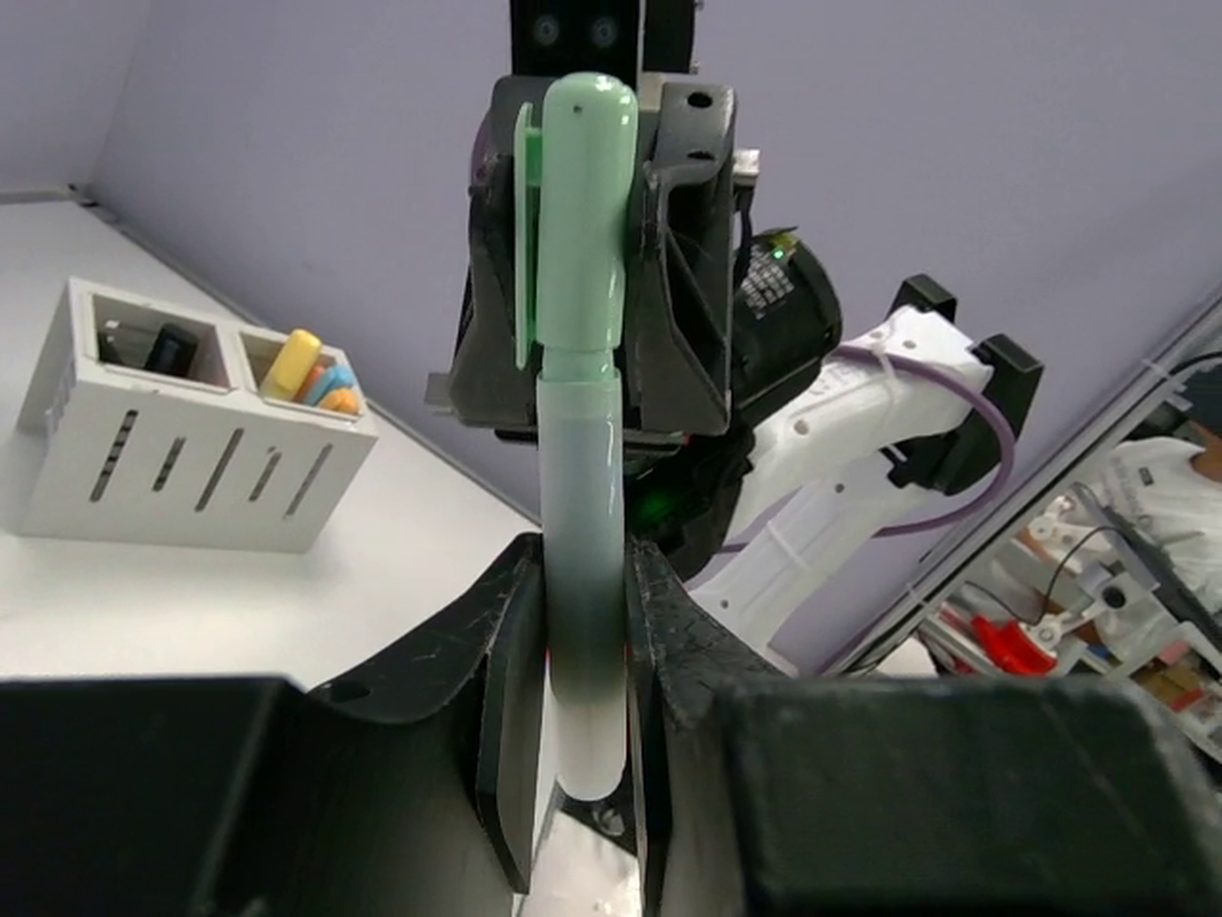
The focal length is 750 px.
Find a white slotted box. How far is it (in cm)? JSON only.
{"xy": [159, 459], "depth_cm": 47.0}
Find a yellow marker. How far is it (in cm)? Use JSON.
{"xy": [298, 354], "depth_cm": 55.3}
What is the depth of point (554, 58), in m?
0.236
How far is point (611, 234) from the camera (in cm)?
11.7
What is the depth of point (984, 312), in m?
0.746
